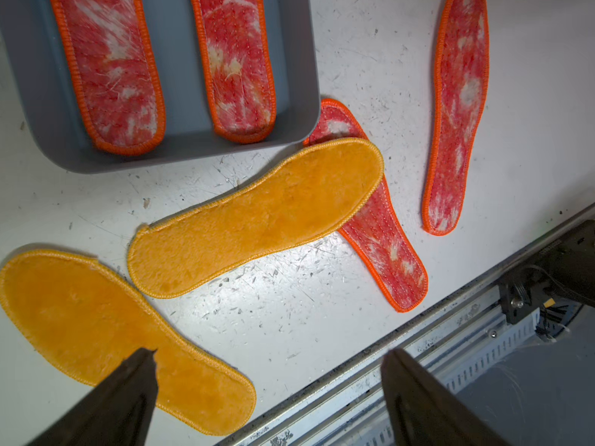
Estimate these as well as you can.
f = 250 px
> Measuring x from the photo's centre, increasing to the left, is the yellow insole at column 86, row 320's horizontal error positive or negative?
Positive.
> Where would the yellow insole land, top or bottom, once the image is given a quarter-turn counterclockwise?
Bottom.
